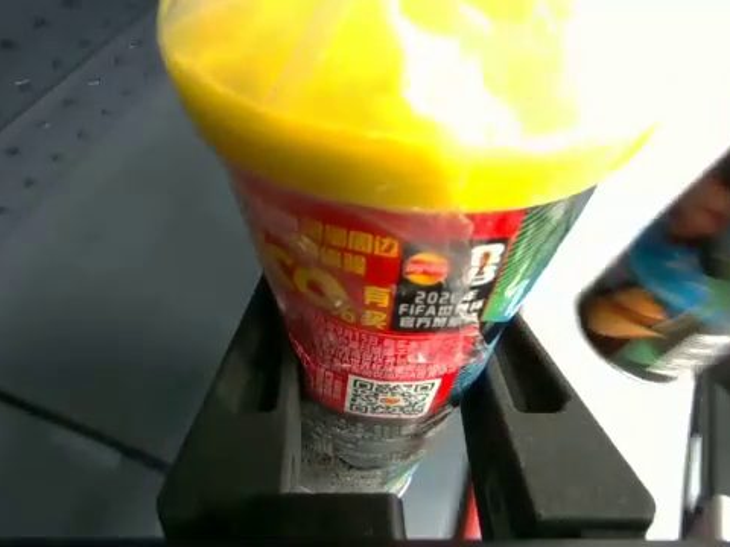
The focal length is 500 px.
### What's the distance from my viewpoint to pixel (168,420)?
Somewhere near 23.9 cm.

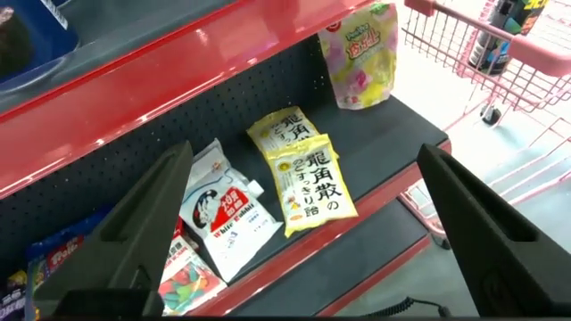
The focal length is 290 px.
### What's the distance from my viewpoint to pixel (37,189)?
Somewhere near 52.7 cm.

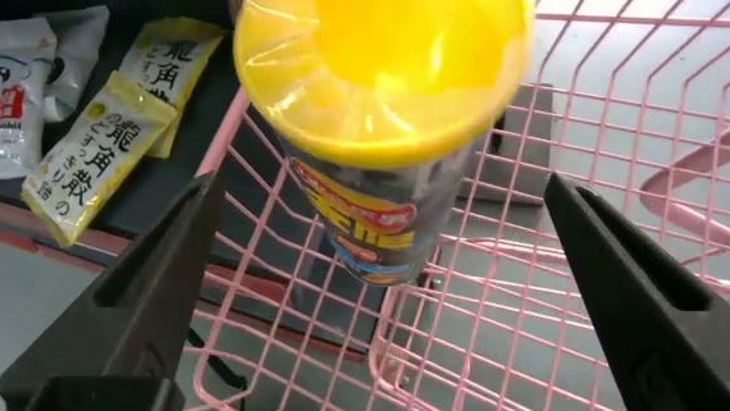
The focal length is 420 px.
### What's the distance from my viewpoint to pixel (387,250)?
Somewhere near 17.3 cm.

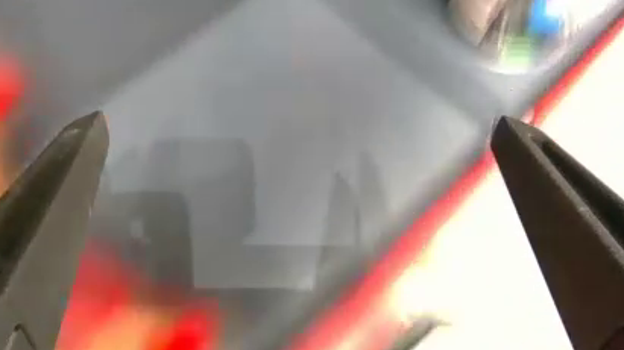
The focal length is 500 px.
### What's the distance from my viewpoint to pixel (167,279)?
Somewhere near 20.4 cm.

